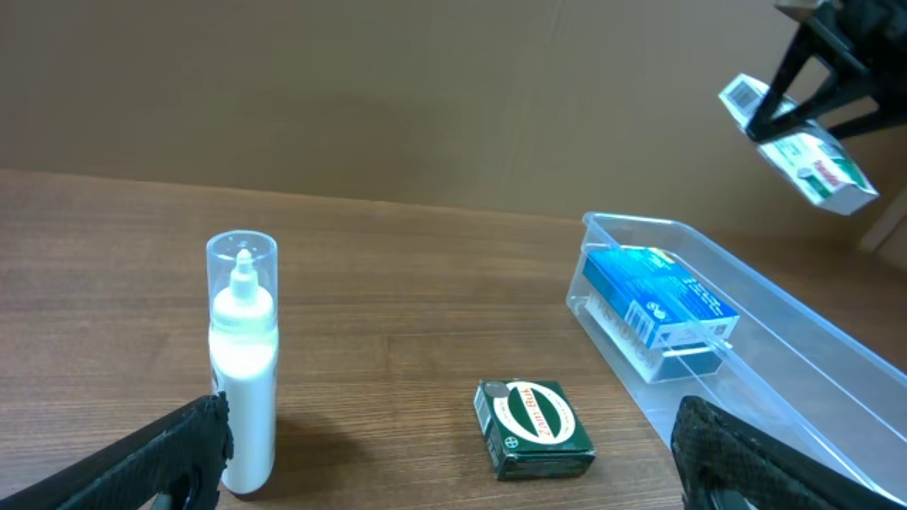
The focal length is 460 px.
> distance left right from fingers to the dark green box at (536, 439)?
Approximately 5.1 centimetres to the right.
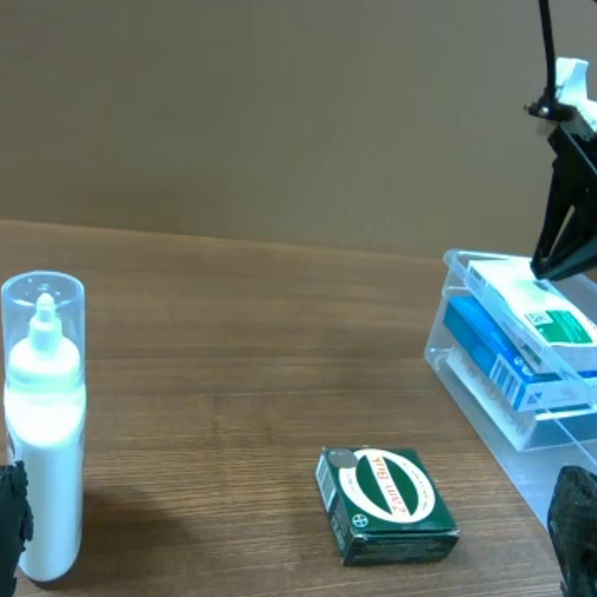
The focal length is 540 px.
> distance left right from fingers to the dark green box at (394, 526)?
Approximately 5.3 centimetres to the right.
